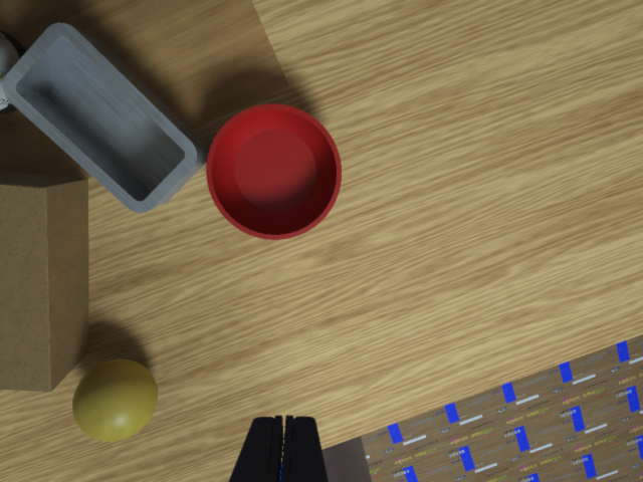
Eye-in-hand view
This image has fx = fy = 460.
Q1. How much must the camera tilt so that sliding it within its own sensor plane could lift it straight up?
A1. 77°

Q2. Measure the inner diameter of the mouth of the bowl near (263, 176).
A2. 81 mm

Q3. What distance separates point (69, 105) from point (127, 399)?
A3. 201 mm

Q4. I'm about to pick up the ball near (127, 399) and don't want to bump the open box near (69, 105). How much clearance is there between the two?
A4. 114 mm

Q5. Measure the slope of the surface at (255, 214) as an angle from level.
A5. 50°

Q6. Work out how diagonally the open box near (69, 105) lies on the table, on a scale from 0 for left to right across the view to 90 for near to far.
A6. 46°

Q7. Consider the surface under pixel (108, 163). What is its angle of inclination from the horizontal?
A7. 90°

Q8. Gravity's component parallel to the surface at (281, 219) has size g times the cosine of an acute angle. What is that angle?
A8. 39°

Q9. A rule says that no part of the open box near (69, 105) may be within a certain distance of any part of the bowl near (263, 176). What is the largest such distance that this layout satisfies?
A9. 5 mm

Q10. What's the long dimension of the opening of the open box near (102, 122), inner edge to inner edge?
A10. 96 mm

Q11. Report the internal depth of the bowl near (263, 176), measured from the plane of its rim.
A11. 27 mm

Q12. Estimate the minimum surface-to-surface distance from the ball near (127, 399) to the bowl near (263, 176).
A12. 129 mm

